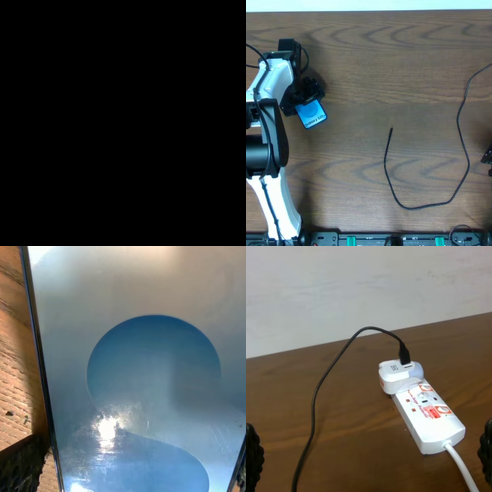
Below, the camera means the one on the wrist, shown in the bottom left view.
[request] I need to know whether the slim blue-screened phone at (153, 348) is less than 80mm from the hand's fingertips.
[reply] yep
